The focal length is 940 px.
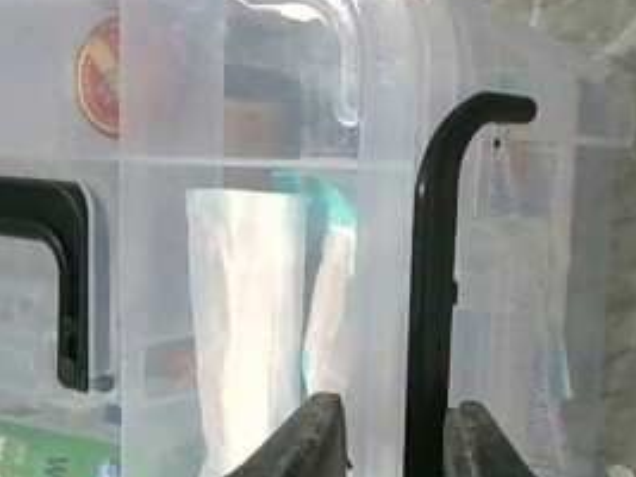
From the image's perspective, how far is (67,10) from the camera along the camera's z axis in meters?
0.19

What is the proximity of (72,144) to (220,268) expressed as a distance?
0.04 m

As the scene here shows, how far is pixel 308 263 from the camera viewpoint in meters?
0.16

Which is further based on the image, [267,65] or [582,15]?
[582,15]

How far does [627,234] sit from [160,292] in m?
0.14

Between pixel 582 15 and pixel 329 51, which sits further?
pixel 582 15

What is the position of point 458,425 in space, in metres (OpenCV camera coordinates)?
(0.019, 0.026, 0.127)

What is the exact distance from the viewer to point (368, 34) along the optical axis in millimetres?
148

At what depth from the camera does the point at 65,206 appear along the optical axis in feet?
0.60

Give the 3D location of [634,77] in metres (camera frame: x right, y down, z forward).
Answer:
(0.087, -0.044, 0.251)

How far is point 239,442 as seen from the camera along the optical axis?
0.18 meters

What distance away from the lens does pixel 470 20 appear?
0.510ft

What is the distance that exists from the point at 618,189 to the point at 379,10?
0.13m

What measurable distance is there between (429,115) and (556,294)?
11.1 centimetres

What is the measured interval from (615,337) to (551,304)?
2.9cm

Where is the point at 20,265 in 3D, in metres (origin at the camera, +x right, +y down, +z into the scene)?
(-0.058, 0.006, 0.194)

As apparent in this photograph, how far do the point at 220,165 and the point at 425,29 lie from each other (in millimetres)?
45

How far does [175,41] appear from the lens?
0.563ft

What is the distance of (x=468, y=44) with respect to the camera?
15.3 centimetres

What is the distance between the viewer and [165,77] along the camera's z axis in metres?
0.17
